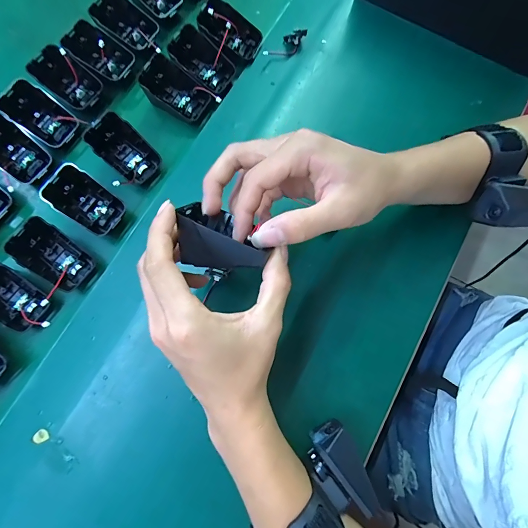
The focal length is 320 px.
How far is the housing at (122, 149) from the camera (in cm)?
34.3
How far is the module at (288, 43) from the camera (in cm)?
37.2
